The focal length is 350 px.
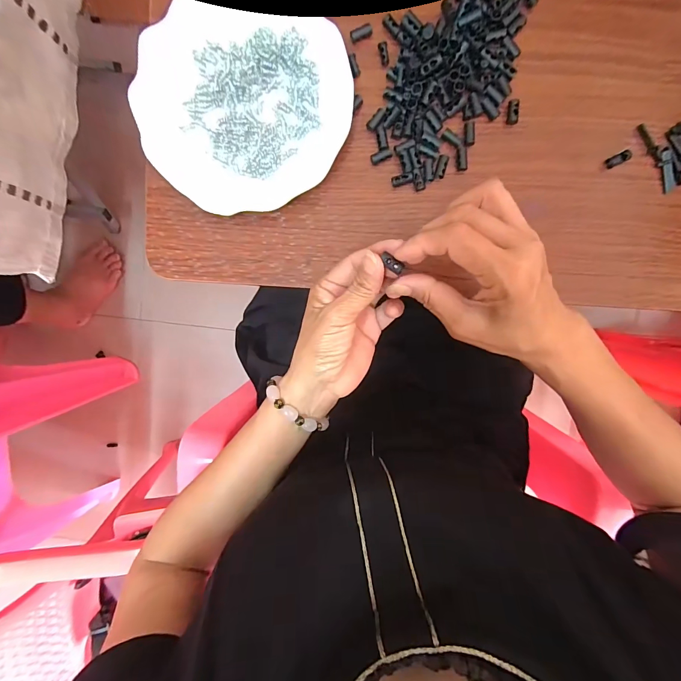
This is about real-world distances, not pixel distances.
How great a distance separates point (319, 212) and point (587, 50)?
0.273 metres

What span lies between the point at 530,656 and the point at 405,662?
52 mm

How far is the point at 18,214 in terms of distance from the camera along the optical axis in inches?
15.78

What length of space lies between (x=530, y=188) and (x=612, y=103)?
9.4 centimetres

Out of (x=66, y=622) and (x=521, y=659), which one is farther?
(x=66, y=622)

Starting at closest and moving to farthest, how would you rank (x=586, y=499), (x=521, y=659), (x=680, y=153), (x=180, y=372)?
1. (x=521, y=659)
2. (x=680, y=153)
3. (x=586, y=499)
4. (x=180, y=372)

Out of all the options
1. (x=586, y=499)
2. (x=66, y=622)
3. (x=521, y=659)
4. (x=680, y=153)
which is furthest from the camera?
(x=66, y=622)

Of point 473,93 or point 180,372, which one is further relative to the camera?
point 180,372

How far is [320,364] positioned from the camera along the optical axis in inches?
10.37

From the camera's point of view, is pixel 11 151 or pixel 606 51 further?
pixel 11 151

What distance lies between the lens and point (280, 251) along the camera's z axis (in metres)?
0.339

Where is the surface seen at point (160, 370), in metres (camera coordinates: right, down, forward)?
(-0.430, 0.071, 0.839)

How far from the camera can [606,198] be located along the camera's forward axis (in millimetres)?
314

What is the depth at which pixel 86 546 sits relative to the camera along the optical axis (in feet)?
1.805

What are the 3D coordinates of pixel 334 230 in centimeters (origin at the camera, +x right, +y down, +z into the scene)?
(-0.6, -10.5, 33.2)

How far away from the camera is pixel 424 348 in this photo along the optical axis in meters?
0.457

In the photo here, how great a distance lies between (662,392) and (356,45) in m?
0.706

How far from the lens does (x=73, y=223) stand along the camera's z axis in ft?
2.696

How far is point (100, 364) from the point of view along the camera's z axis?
791 millimetres

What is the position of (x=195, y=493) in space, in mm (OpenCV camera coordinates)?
(-122, 129, 295)

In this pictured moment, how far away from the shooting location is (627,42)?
30.4 cm

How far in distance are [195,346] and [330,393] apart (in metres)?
0.661

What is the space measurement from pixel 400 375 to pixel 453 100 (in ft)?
0.969
